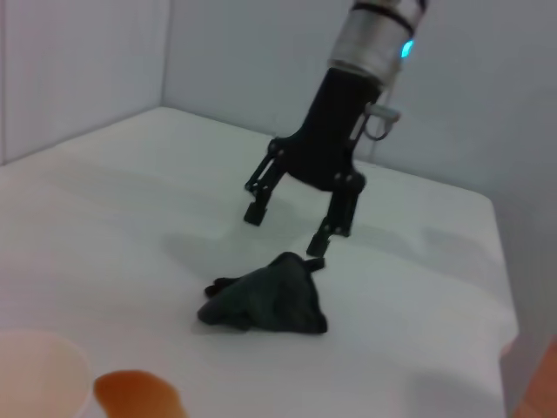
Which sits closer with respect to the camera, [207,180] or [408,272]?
[408,272]

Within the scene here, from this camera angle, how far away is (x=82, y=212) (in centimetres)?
56.4

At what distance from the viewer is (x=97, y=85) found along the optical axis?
2.502 feet

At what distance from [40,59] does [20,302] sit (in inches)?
13.25

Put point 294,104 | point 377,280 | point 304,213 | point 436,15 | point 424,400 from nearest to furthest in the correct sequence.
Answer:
point 424,400, point 377,280, point 304,213, point 436,15, point 294,104

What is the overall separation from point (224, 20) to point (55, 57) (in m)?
0.322

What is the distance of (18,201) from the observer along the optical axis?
0.559 meters

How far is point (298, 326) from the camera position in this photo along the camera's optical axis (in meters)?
0.454

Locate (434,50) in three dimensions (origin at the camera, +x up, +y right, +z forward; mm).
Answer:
(245, 246, 812)

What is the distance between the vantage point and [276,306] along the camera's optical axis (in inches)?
18.28

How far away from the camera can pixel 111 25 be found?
0.751 metres

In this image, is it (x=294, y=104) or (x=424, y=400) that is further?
(x=294, y=104)

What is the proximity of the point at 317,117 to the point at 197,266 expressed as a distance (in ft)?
0.604

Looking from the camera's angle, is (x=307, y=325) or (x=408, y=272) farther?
(x=408, y=272)

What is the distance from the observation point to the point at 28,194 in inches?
22.67

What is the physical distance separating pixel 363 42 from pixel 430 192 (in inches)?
17.41

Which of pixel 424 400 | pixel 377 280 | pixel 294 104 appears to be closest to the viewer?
pixel 424 400

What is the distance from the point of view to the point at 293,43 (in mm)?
868

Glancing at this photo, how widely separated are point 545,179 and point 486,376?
1.586 ft

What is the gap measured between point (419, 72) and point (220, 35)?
33.3cm

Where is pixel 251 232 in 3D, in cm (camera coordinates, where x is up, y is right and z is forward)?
(-2.5, -2.4, 59.9)

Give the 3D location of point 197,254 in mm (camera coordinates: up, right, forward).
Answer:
(-44, -75, 535)

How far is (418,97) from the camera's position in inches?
33.10
